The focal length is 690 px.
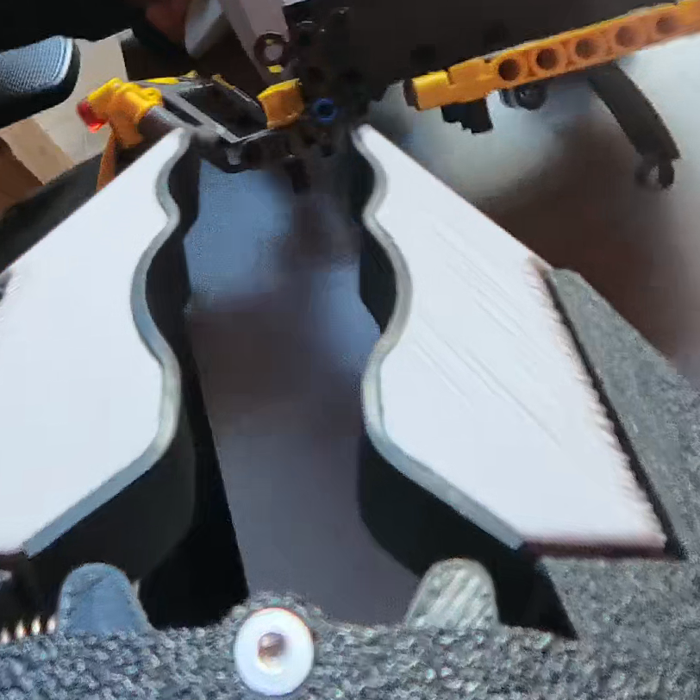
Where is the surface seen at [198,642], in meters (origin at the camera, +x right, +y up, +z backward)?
(-0.012, -0.021, -0.058)

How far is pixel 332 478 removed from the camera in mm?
191

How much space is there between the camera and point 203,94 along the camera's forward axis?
19.6 centimetres

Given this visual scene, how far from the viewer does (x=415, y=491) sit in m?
0.07

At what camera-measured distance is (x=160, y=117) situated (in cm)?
15.3

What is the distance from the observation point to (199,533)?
0.667ft

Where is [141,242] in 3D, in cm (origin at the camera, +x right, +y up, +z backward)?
(-3.1, 1.6, -9.8)

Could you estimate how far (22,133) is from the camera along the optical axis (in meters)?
1.05

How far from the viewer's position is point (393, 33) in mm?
150

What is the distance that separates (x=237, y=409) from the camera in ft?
0.69

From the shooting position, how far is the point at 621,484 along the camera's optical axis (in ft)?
0.25
